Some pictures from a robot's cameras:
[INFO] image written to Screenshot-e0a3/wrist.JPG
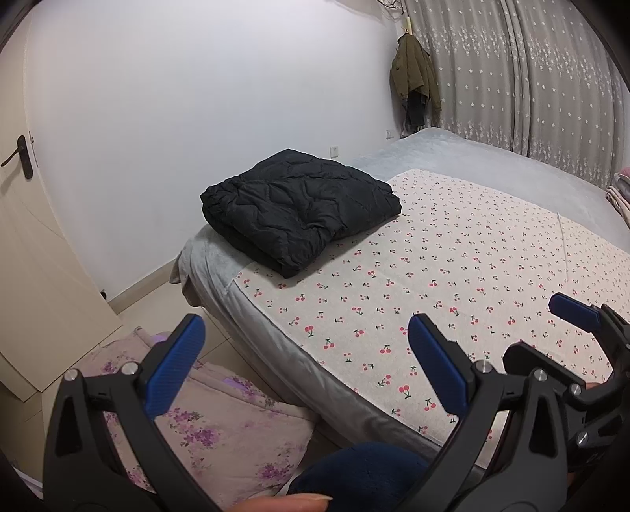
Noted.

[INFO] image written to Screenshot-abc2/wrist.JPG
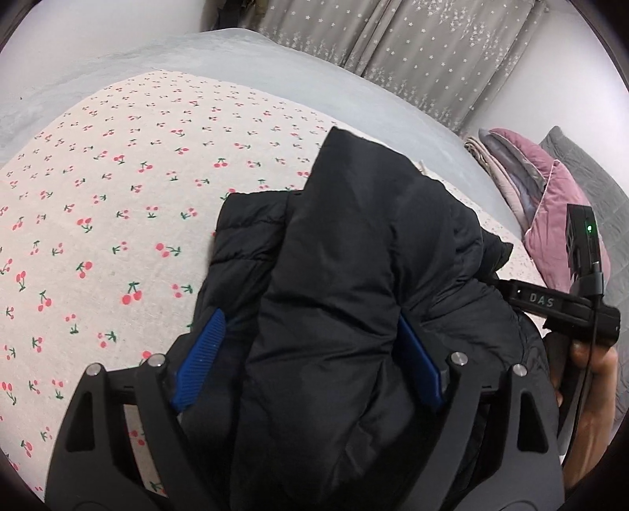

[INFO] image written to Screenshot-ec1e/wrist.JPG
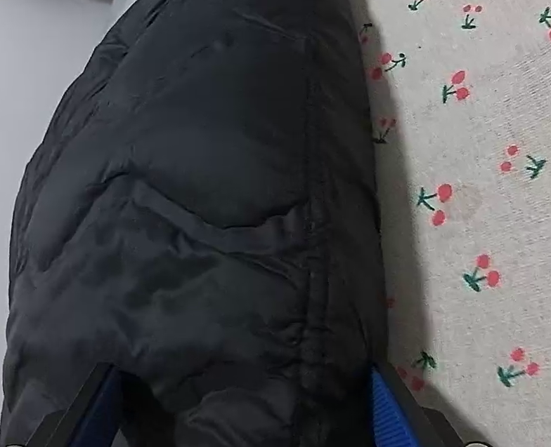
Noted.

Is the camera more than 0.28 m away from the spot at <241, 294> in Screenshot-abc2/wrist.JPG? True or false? false
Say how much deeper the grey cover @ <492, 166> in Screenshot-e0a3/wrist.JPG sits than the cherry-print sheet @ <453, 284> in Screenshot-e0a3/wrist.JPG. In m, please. The grey cover @ <492, 166> in Screenshot-e0a3/wrist.JPG sits 0.468 m further back.
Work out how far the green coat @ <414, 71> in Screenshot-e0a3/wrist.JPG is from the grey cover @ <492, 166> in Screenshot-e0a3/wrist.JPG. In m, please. Somewhere around 1.620 m.
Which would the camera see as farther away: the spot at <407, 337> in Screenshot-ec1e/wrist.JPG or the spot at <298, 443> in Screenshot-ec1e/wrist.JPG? The spot at <407, 337> in Screenshot-ec1e/wrist.JPG is further.
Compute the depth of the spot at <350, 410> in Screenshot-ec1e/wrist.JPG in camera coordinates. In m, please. 0.116 m, roughly.
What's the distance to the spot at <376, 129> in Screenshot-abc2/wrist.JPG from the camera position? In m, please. Somewhere near 0.496 m.
